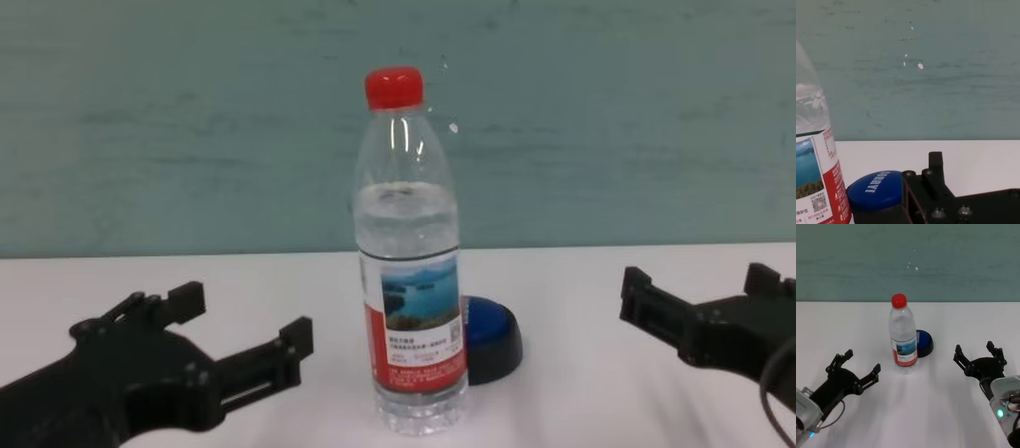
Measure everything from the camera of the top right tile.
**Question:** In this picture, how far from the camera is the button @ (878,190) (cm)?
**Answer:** 31.4

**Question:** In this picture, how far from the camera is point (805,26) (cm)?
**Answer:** 53.5

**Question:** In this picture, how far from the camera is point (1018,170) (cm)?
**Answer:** 37.9

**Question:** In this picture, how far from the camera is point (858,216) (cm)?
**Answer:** 29.9

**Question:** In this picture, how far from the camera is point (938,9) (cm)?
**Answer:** 45.5

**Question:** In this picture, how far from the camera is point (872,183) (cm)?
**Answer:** 32.7

